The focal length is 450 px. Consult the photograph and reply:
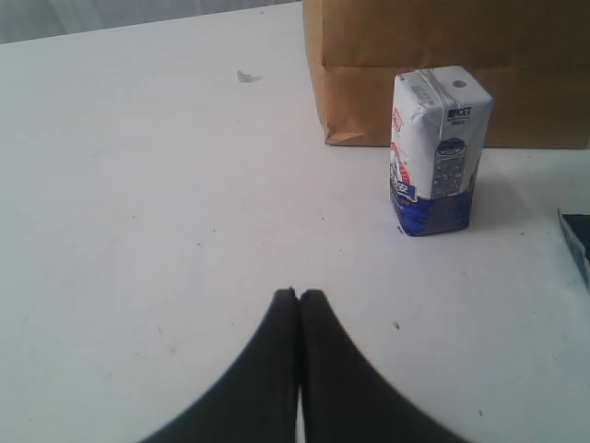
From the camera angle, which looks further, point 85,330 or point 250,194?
point 250,194

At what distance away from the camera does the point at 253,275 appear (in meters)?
0.265

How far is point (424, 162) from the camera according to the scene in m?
0.235

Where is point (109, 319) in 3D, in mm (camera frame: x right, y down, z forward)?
(-101, 65, 251)

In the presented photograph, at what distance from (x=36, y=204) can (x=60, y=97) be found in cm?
18.6

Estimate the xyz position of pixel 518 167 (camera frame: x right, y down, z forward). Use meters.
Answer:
(0.158, -0.023, 0.321)

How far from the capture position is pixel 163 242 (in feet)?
0.966

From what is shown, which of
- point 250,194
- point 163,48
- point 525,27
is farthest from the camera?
point 163,48

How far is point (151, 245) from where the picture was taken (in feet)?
0.965

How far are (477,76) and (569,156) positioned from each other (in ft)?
0.336

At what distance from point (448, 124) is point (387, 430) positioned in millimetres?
182

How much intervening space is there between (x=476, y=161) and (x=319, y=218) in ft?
0.341

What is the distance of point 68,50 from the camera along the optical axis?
586 mm

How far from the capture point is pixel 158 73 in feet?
1.657

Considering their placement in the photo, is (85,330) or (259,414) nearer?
(259,414)

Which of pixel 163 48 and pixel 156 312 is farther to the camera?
pixel 163 48

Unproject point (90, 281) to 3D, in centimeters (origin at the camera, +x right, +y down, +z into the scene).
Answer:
(-12.1, 4.8, 27.4)

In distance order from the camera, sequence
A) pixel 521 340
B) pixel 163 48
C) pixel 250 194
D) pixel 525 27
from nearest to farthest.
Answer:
1. pixel 521 340
2. pixel 525 27
3. pixel 250 194
4. pixel 163 48

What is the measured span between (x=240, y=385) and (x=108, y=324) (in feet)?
0.659

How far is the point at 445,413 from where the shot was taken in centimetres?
19.6

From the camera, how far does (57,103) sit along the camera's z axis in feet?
1.532

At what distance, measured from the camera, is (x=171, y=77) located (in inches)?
19.33

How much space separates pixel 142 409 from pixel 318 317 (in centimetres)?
15.1
